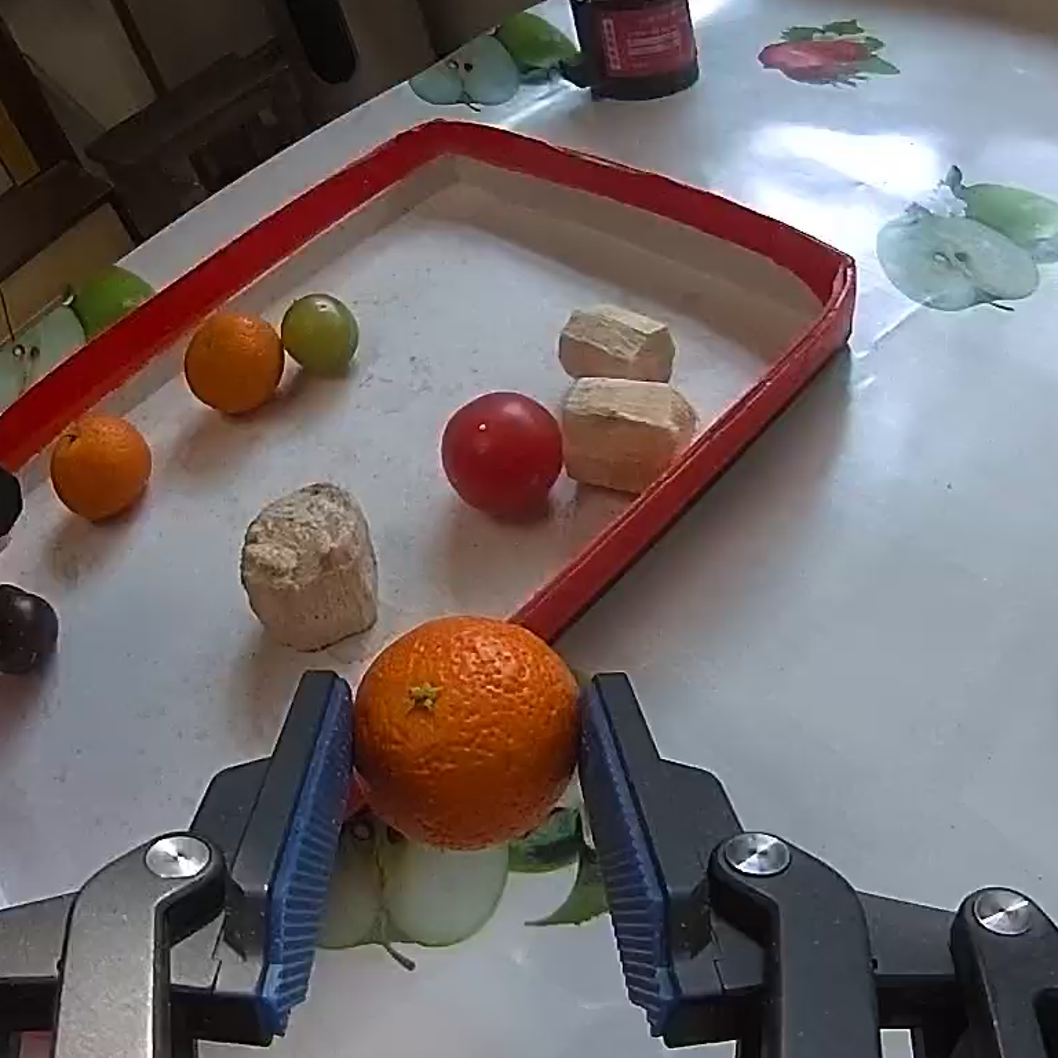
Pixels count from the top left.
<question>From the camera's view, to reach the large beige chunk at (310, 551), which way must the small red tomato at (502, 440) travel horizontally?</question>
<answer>left</answer>
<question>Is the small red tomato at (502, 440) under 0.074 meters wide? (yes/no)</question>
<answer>yes</answer>
